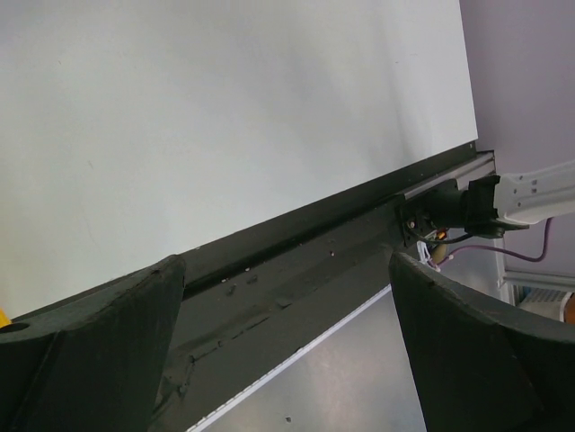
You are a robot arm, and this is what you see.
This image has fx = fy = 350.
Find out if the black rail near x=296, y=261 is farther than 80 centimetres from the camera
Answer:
no
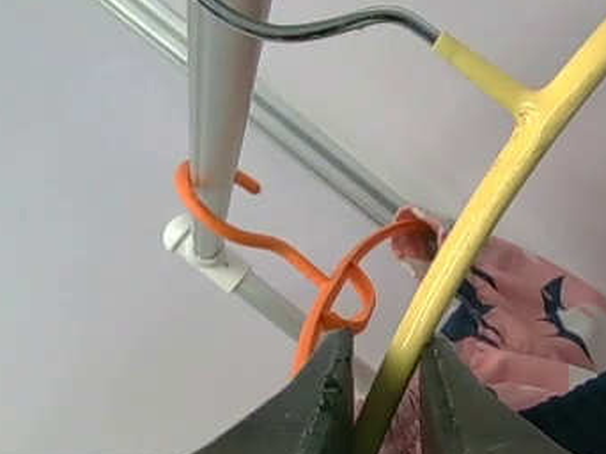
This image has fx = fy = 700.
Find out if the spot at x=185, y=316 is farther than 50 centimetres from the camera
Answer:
yes
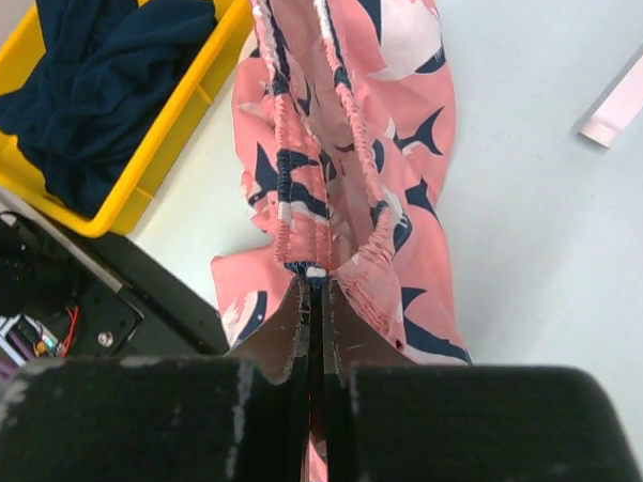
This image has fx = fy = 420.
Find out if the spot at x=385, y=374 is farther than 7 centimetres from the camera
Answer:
no
